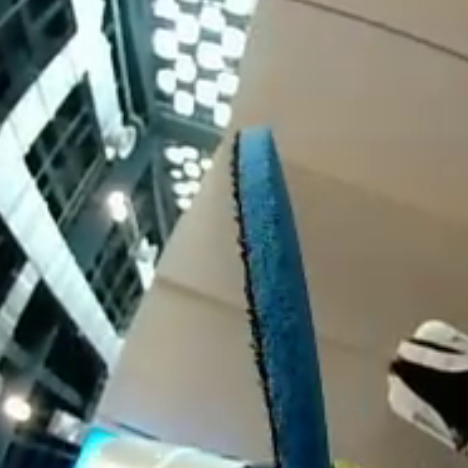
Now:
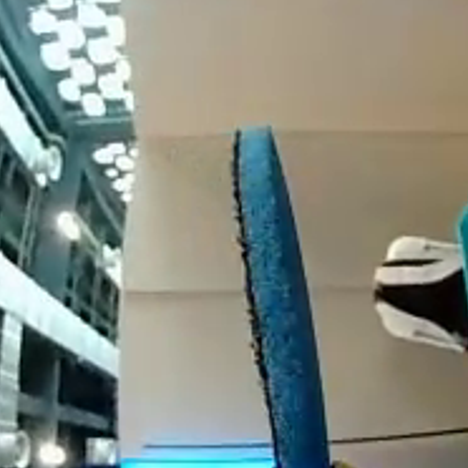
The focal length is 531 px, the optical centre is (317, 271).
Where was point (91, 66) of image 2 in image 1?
[195, 66]
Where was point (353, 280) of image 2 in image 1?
[374, 346]
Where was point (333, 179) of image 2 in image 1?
[387, 248]
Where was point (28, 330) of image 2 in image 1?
[43, 286]
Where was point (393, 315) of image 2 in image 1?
[401, 391]
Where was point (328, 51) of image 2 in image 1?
[424, 127]
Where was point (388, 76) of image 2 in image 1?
out of view
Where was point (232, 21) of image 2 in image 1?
[348, 67]
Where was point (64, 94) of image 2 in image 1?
[160, 82]
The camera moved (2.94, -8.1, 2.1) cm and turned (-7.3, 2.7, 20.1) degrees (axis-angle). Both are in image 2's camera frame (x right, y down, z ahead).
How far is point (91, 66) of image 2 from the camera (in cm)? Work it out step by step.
Same point in image 1: (195, 66)
Lens distortion: too large to triangulate
Depth: about 573.5 cm
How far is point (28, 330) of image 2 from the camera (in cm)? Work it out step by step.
Same point in image 1: (43, 286)
Lens distortion: too large to triangulate
Depth: about 567.0 cm
